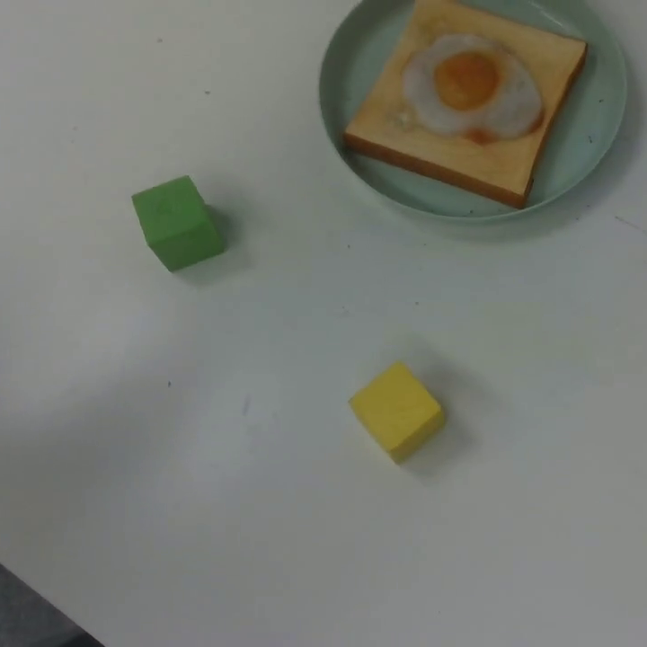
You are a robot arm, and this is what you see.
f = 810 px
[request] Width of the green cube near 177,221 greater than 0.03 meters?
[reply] yep
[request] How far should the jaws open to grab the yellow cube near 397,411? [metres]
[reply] 0.039 meters
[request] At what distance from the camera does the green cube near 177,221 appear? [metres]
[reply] 0.467 meters
